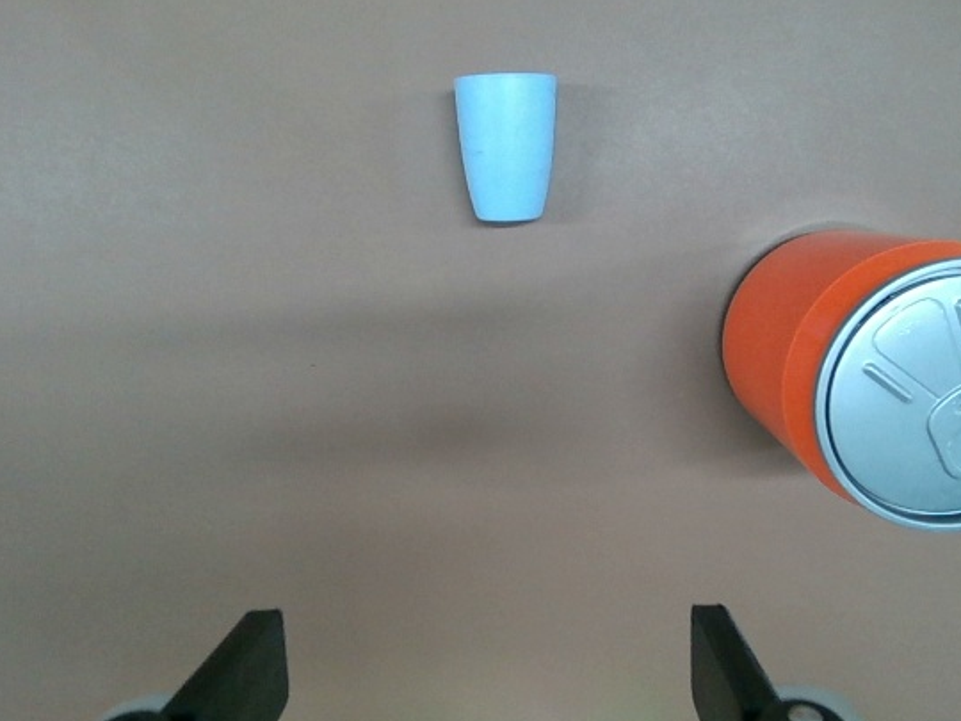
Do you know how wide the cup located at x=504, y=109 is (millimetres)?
~69 millimeters.
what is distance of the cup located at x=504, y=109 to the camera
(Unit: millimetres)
~497 millimeters.
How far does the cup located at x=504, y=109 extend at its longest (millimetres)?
~108 millimeters.
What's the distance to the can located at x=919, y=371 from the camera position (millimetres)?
~399 millimeters.
